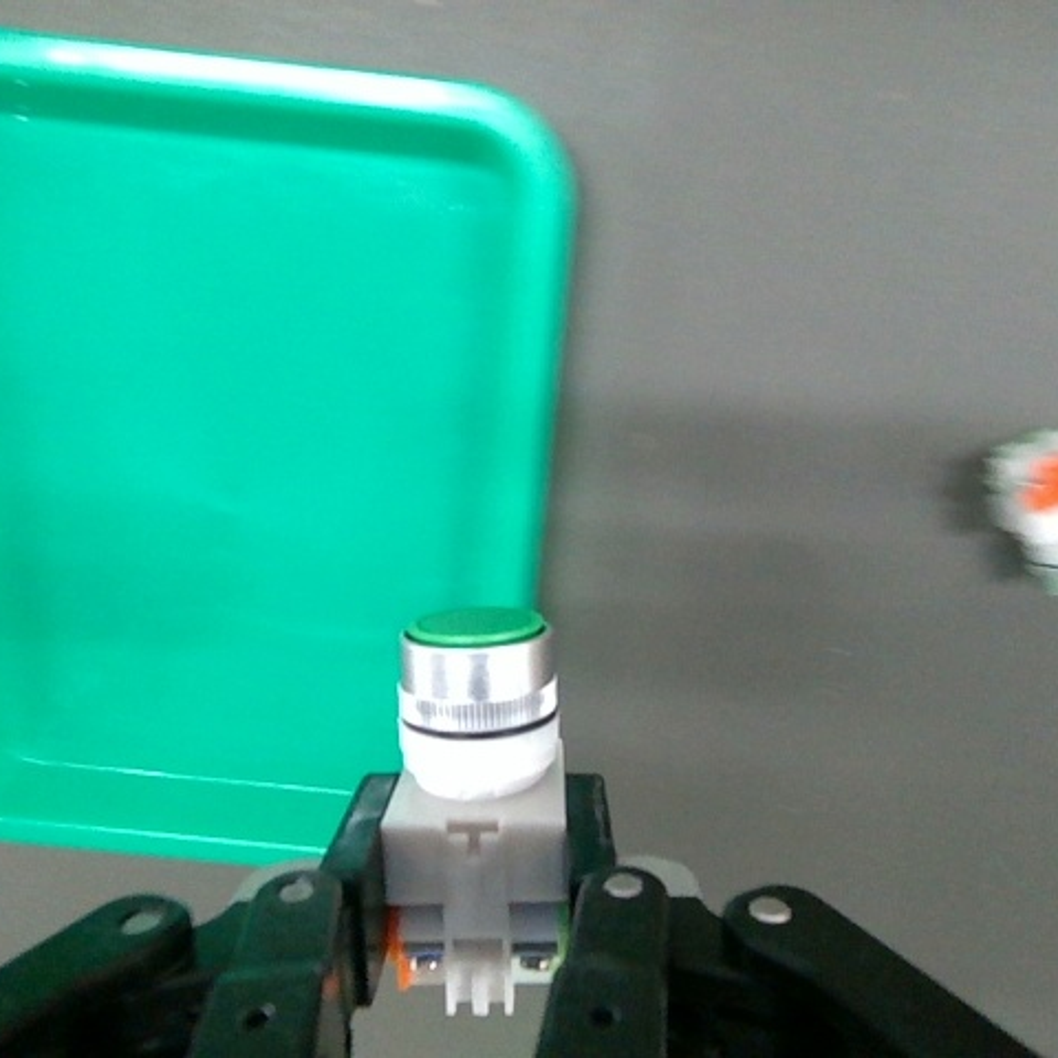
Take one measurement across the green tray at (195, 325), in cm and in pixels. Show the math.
Actual size ~ 33.0 cm
Edges: (129, 849), (206, 57)
Size in pixels = sqrt((206 - 129)**2 + (849 - 57)**2) = 796 px
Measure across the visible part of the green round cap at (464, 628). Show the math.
Actual size ~ 2.5 cm
Edges: (408, 628), (545, 628)
Size in pixels = 545 - 408 = 137 px
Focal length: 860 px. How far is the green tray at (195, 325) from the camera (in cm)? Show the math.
Depth = focal length * actual size / size in pixels = 860 * 33.0 / 796 = 35.7 cm
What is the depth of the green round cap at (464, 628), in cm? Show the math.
Depth = focal length * actual size / size in pixels = 860 * 2.5 / 137 = 15.7 cm
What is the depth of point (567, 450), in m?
0.350
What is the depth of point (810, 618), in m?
0.376
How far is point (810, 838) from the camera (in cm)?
41.8
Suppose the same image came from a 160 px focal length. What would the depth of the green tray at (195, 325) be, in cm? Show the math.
Depth = focal length * actual size / size in pixels = 160 * 33.0 / 796 = 6.6 cm
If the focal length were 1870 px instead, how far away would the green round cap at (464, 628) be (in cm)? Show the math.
Depth = focal length * actual size / size in pixels = 1870 * 2.5 / 137 = 34.1 cm
